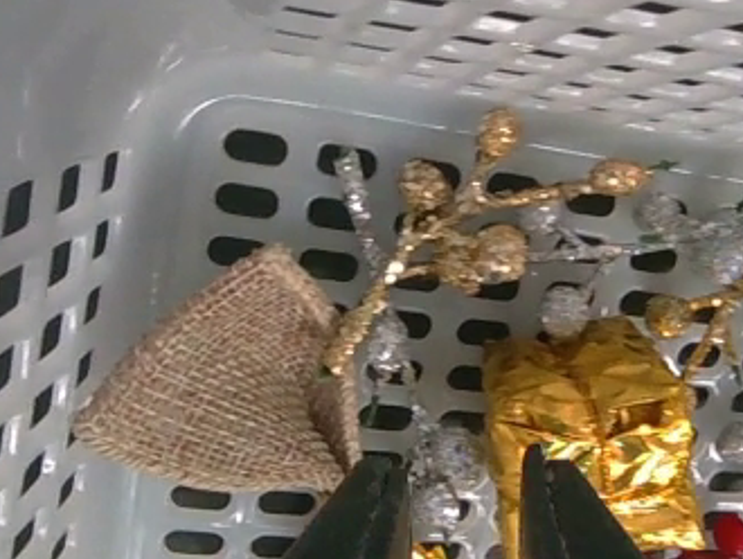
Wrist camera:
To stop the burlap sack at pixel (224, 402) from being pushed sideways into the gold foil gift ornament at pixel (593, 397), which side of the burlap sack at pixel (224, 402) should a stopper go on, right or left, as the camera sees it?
right

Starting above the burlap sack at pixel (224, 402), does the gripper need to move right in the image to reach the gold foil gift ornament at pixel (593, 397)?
yes

